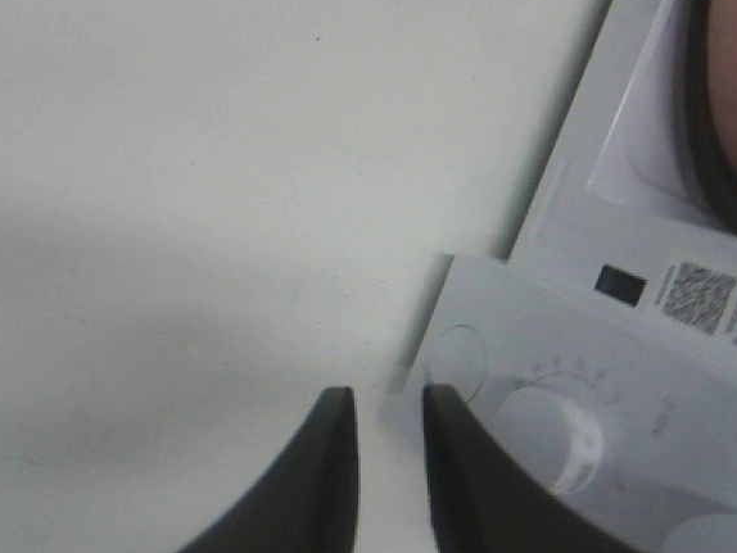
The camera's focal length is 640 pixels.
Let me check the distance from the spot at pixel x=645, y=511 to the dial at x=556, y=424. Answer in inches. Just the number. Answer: 1.5
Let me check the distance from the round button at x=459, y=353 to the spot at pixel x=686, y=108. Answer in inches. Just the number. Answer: 6.2
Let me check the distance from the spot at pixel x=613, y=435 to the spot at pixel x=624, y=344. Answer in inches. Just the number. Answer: 1.2
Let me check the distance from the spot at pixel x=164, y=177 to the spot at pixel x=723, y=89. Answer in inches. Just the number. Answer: 9.5
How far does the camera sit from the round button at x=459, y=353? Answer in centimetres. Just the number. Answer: 29.0
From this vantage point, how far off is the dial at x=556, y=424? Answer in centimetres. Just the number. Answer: 22.2
